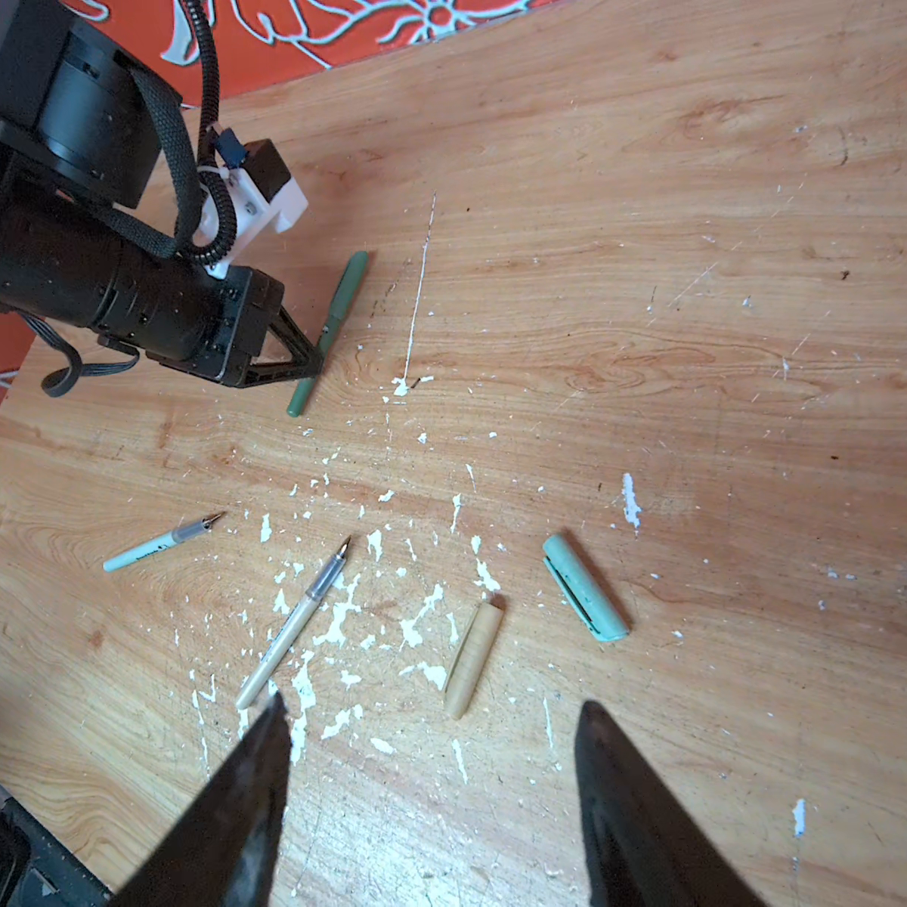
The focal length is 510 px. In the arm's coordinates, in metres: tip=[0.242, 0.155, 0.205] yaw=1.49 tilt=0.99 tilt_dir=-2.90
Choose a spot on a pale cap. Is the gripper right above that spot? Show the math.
Pale cap: pixel (586, 588)
Going straight down, the gripper lands at: (594, 711)
Offset right in the image: about 0.005 m
Offset up in the image: about 0.054 m
Image right, in the arm's axes = (cos(yaw), sin(yaw)) = (cos(1.49), sin(1.49)) = (0.081, 0.997)
Image up, in the arm's axes = (-sin(yaw), cos(yaw)) = (-0.997, 0.081)
Move = offset right * image right + offset up * image up = 0.005 * (0.081, 0.997) + 0.054 * (-0.997, 0.081) = (-0.053, 0.009) m
Target = tip + move = (0.242, 0.155) + (-0.053, 0.009) = (0.189, 0.164) m
Distance to move = sqrt((-0.053)^2 + 0.009^2) = 0.054 m
Lined up (within 0.02 m)? 0.054 >= 0.02, so no
